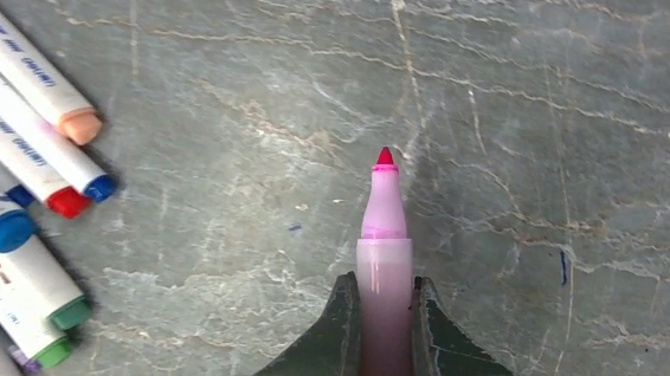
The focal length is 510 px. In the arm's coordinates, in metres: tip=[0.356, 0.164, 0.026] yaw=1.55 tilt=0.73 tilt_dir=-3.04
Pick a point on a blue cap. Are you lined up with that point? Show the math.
Blue cap: at (10, 229)
Where the gripper would land if lowered straight down: (390, 286)
Gap right in the image ≈ -0.119 m
Gap up in the image ≈ 0.015 m
Image right, in the arm's axes = (cos(yaw), sin(yaw)) = (cos(1.55), sin(1.55)) = (0.021, 1.000)
Image up, in the arm's axes = (-sin(yaw), cos(yaw)) = (-1.000, 0.021)
Move = gap right × image right + gap up × image up = -0.119 × (0.021, 1.000) + 0.015 × (-1.000, 0.021) = (-0.017, -0.119) m
New position = tip + move = (0.356, 0.164) + (-0.017, -0.119) = (0.339, 0.045) m
Length of the move = √((-0.017)² + (-0.119)²) = 0.120 m
Lined up (within 0.02 m)? 0.120 ≥ 0.02, so no
